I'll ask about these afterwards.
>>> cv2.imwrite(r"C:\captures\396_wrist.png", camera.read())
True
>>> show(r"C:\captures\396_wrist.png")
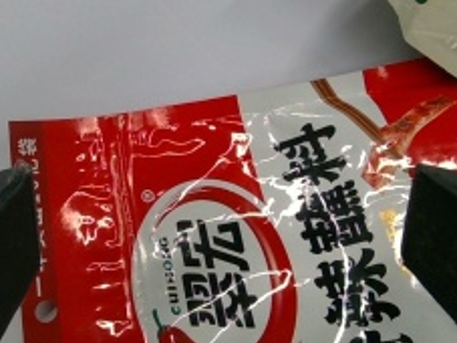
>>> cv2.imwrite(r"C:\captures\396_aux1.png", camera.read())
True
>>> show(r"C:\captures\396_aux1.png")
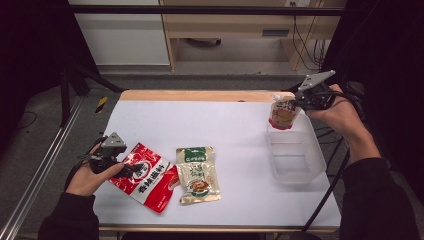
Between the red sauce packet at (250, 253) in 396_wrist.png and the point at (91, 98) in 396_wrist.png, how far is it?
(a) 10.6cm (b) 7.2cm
a
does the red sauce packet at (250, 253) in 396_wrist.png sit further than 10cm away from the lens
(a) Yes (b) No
a
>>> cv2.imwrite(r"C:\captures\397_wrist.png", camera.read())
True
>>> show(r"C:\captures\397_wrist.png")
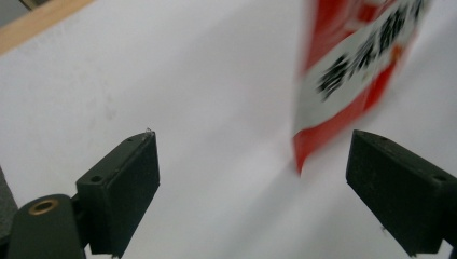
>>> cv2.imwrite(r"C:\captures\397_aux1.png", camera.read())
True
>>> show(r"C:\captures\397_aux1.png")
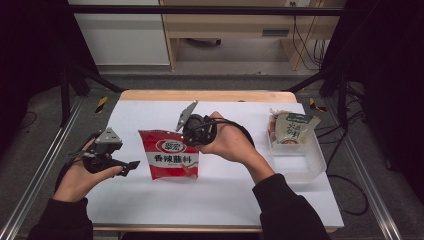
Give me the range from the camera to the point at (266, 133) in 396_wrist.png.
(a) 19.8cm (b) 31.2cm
a
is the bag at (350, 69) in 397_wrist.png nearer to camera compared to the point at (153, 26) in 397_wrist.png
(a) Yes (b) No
a
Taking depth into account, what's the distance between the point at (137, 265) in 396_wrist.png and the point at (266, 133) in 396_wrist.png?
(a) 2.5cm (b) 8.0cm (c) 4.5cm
b
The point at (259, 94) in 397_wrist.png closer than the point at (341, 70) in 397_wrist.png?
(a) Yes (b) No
b
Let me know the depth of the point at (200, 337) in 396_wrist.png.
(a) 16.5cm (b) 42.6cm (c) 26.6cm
a
